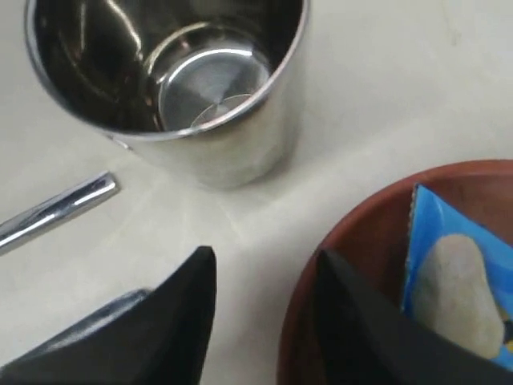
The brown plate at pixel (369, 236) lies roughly 0.045 m from the fingertips.
